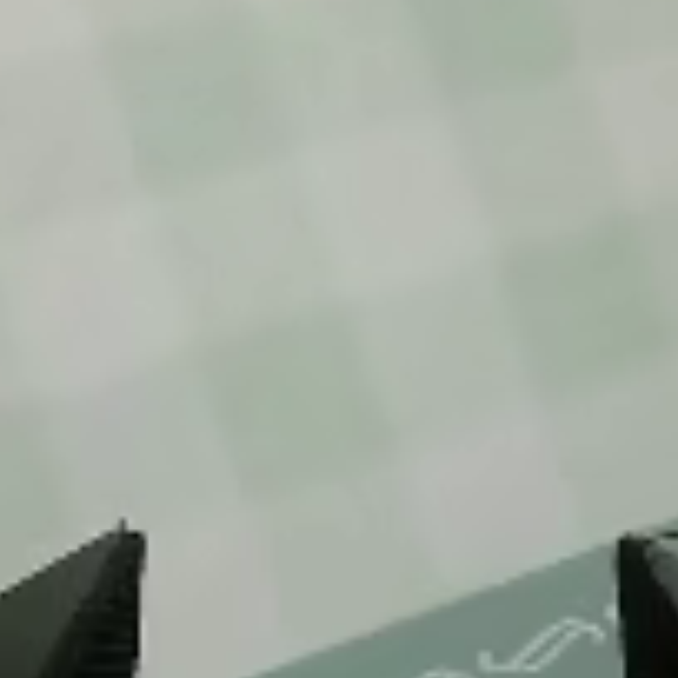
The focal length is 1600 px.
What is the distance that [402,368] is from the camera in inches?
15.11

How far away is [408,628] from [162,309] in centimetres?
9.4

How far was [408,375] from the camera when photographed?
1.260 feet

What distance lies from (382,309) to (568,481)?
0.062m

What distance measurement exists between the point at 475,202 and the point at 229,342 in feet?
0.233

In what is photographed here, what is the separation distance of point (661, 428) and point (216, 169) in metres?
0.127

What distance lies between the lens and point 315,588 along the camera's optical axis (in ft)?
1.218

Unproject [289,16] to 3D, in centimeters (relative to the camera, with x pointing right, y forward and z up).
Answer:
(-1.2, 39.1, 7.9)

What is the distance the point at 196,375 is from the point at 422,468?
0.058 m

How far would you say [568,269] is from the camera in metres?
0.397

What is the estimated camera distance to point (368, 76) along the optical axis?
0.393 m

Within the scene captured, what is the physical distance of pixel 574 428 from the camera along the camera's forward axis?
39.1 centimetres

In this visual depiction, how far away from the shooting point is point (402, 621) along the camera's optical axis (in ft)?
1.229

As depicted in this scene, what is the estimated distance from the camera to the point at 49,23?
0.377 m

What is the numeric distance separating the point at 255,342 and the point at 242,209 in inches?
1.26

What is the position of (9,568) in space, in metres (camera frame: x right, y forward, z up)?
(-0.073, 0.357, -0.051)

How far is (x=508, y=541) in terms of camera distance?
0.383 meters

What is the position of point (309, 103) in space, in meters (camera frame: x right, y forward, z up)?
(-0.007, 0.389, 0.057)
